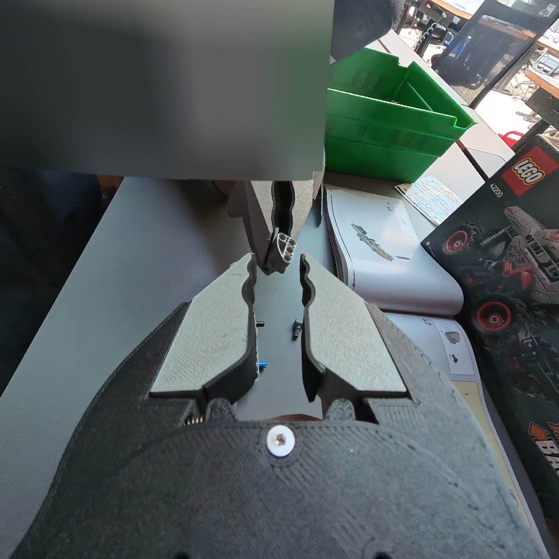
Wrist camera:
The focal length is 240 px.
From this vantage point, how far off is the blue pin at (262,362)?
18.4 cm
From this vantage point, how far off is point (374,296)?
22.6 cm
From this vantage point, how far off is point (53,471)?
13.4 cm
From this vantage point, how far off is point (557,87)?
137.7 cm
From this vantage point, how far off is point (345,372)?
6.8 cm
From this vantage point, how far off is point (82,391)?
15.6 cm
